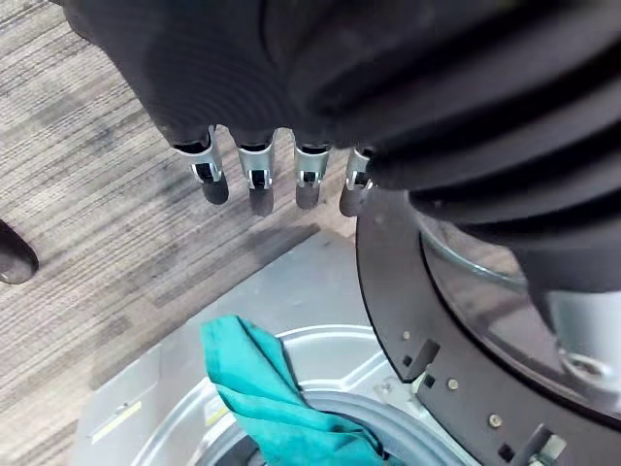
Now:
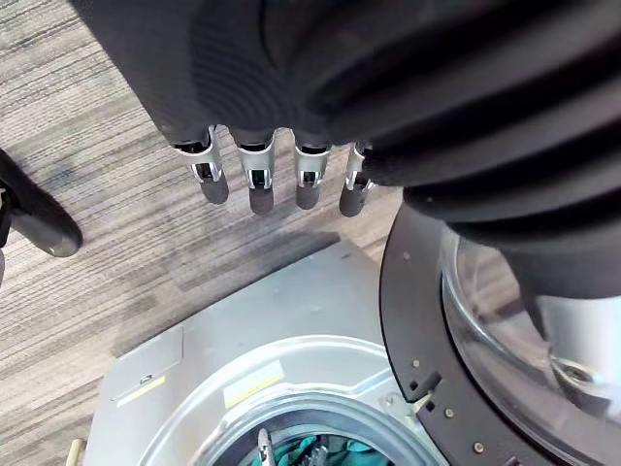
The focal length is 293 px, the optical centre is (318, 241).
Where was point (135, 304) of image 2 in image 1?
[107, 328]
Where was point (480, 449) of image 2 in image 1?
[497, 422]
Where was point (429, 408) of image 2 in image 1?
[429, 384]
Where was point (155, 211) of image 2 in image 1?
[111, 221]
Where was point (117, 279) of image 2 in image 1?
[83, 301]
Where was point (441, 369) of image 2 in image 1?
[434, 336]
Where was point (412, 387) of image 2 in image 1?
[406, 363]
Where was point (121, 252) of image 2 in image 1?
[82, 272]
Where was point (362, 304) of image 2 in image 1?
[346, 288]
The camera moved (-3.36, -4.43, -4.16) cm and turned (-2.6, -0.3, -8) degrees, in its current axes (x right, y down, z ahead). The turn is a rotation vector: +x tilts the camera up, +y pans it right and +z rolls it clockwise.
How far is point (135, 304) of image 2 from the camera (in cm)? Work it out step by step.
Same point in image 1: (107, 328)
Lens distortion: small
Corrected for the turn = (107, 328) rotated by (2.6, 0.3, 8) degrees = (102, 284)
Shift in x = 102 - 135 = -33 px
Pixels from centre = 102 - 318 = -216 px
Depth = (focal length * move right - pixels from centre * move ahead) / shift = (293 * (-3.36) - (-216) * (-4.16)) / (-33) = (-984.48 - 898.56) / (-33) = -1883.04 / (-33) = 57.1 cm
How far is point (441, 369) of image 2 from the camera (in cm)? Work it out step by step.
Same point in image 1: (434, 336)
Lens distortion: small
Corrected for the turn = (434, 336) rotated by (2.6, 0.3, 8) degrees = (421, 337)
Shift in y = 337 - 369 = -32 px
Pixels from centre = 337 - 241 = 96 px
Depth = (focal length * move down - pixels from centre * move ahead) / shift = (293 * (-4.43) - 96 * (-4.16)) / (-32) = (-1297.99 - (-399.36)) / (-32) = -898.63 / (-32) = 28.1 cm
